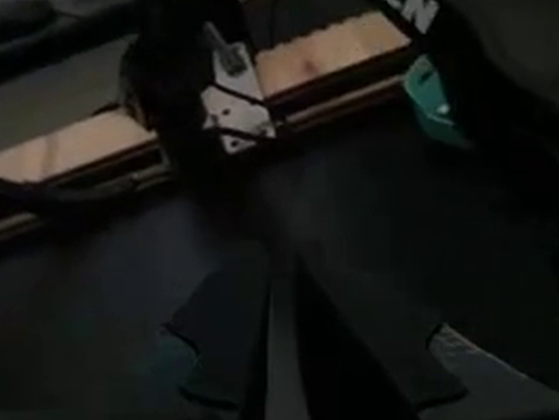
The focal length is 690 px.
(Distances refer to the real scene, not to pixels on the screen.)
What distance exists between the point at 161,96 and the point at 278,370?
0.253m

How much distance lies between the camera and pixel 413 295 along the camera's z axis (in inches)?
20.90

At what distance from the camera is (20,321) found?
613 mm

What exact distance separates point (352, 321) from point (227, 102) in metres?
0.656

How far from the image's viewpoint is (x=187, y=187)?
0.680 meters

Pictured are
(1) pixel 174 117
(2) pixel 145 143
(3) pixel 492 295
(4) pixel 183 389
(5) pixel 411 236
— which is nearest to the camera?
(4) pixel 183 389

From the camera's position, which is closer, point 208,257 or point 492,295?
point 492,295

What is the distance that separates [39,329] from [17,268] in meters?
0.090

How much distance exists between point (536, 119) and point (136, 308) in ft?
1.388

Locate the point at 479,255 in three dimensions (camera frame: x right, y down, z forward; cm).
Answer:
(14.8, 3.3, 53.9)

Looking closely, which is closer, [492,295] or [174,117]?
[492,295]

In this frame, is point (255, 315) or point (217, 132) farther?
point (217, 132)

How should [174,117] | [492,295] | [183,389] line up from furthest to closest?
[174,117] → [492,295] → [183,389]

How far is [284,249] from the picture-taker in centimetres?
59.3

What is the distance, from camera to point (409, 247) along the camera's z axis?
56.2cm

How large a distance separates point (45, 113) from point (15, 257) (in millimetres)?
1880

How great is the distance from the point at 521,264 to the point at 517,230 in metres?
0.032

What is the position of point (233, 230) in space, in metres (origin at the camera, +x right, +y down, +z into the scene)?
(-0.043, 0.017, 0.624)

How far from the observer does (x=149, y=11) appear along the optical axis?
0.497m

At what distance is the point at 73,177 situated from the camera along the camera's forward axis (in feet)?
2.341

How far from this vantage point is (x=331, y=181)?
635 millimetres

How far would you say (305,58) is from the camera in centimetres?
78.4

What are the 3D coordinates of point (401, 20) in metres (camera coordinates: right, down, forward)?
(0.048, -0.076, 0.275)
